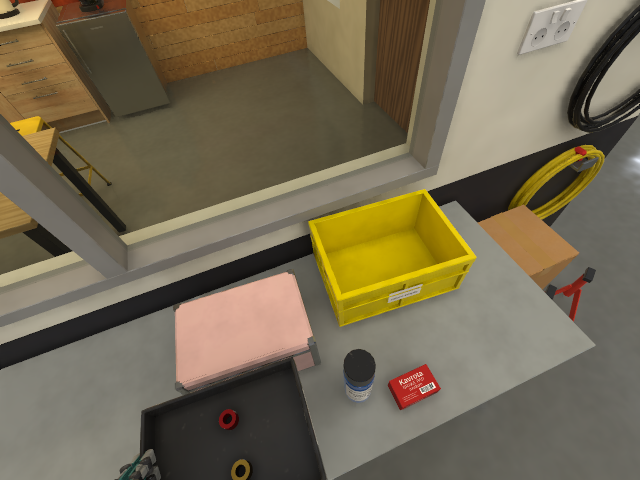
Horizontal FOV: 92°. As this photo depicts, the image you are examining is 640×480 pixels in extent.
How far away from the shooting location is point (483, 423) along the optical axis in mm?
1345

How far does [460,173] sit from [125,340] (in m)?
1.133

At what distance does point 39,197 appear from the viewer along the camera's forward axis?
1.817 feet

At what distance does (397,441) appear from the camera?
2.241 ft

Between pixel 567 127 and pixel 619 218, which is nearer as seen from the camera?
pixel 567 127

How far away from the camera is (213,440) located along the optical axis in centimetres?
53.8

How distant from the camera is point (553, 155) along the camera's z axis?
1.141m

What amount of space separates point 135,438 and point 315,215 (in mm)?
694

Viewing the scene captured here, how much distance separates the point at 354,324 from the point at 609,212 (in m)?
2.121

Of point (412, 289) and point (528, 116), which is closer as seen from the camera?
point (412, 289)

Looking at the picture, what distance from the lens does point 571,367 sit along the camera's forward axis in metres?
1.452

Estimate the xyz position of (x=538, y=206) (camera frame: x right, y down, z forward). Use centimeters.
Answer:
(100.5, -15.4, 142.5)

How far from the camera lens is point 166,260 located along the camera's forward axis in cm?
78.1

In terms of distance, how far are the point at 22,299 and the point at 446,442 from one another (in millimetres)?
1548

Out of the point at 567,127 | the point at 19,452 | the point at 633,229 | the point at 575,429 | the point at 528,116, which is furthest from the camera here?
the point at 633,229

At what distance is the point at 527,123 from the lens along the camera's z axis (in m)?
0.949

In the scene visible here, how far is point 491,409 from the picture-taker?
137.4cm

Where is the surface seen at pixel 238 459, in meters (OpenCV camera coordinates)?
(-0.137, 0.368, 0.519)

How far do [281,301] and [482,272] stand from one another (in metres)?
0.604

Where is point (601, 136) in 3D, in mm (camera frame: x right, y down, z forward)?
(1064, -391, 1171)

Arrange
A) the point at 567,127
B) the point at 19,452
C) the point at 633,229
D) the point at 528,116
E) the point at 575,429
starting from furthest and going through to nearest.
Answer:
the point at 633,229, the point at 575,429, the point at 567,127, the point at 528,116, the point at 19,452

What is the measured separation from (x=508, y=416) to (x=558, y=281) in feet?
2.694

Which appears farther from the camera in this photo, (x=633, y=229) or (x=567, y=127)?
(x=633, y=229)
